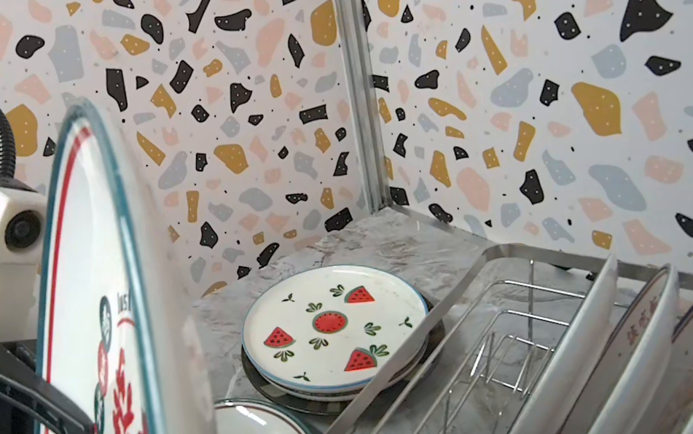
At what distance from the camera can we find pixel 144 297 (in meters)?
0.068

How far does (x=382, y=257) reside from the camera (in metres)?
0.752

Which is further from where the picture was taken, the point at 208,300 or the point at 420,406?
the point at 208,300

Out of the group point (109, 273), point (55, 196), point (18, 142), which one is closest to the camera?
point (109, 273)

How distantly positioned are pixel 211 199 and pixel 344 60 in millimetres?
316

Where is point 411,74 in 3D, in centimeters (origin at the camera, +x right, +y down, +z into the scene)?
(8.8, -20.3, 78.9)

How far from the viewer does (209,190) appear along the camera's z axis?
30.29 inches

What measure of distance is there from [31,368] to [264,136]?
0.623 m

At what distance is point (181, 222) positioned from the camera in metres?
0.754

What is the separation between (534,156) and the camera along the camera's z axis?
2.237 ft

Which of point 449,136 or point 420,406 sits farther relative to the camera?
point 449,136

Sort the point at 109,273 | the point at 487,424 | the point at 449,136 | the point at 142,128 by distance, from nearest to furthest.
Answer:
the point at 109,273 < the point at 487,424 < the point at 142,128 < the point at 449,136

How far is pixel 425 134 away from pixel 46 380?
690 mm

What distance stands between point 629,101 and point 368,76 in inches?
15.34

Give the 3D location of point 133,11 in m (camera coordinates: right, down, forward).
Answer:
(-0.303, -0.276, 0.643)

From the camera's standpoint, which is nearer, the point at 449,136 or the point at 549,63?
the point at 549,63

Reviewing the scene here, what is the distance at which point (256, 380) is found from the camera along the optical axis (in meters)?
0.519

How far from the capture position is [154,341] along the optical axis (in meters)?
0.066

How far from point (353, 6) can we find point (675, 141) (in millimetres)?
461

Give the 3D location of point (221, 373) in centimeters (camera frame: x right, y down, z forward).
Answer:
(-15.3, 17.6, 57.4)

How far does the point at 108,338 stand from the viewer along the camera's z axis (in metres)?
0.156

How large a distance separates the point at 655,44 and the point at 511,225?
27.4 cm

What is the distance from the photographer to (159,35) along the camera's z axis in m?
0.671
